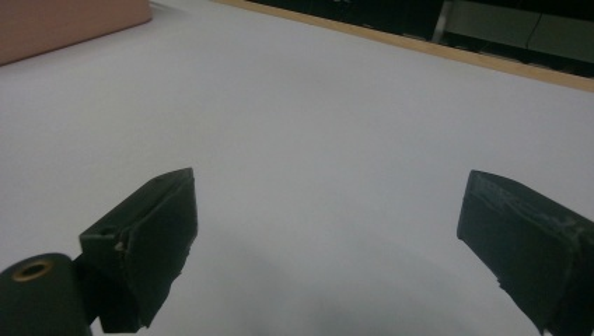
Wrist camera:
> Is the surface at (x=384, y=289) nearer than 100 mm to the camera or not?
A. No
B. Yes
A
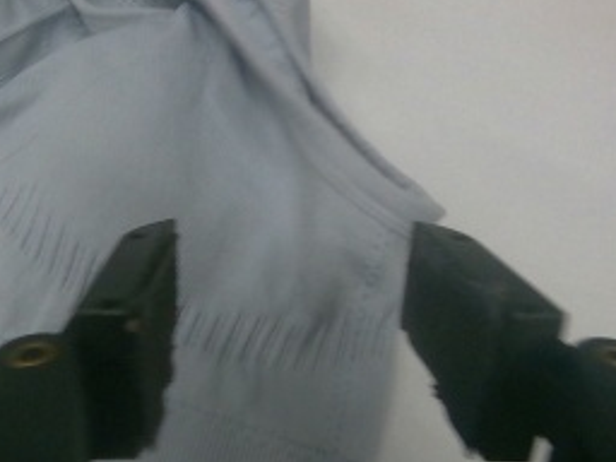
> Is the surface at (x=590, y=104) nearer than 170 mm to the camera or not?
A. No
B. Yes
A
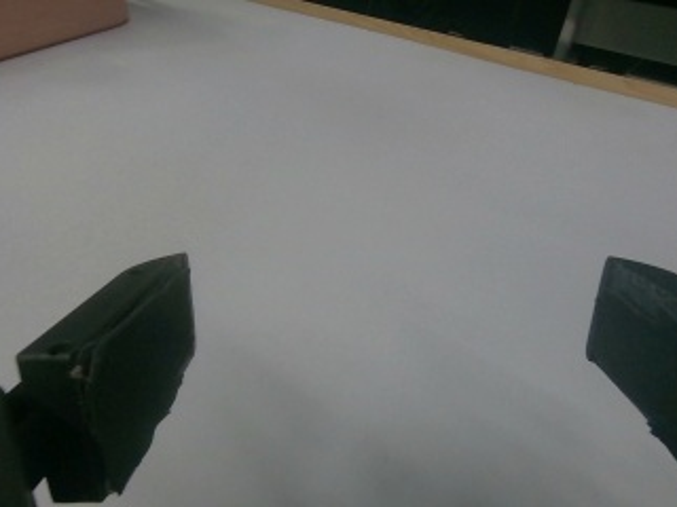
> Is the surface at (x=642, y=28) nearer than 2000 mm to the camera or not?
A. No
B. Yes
B
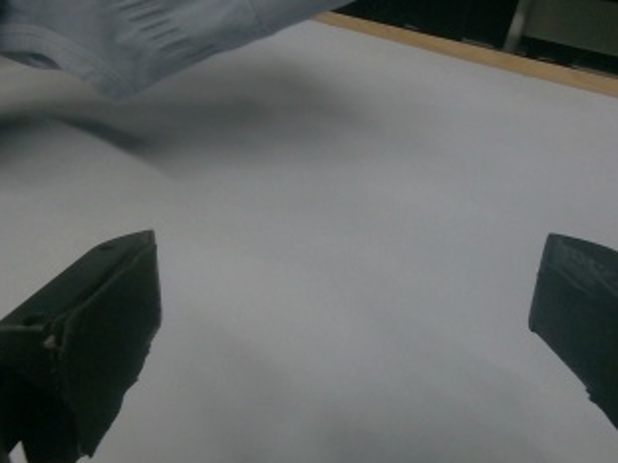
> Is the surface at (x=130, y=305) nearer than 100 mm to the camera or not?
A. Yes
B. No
A
